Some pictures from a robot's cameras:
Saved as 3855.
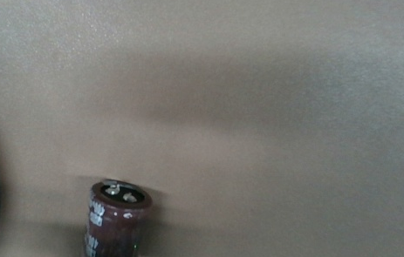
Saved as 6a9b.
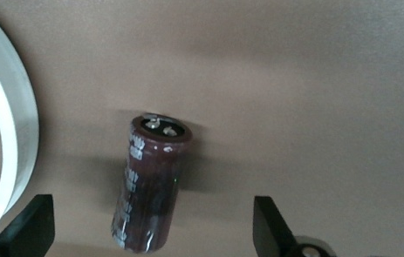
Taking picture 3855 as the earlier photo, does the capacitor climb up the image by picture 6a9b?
Yes
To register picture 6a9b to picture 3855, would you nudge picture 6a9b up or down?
Down
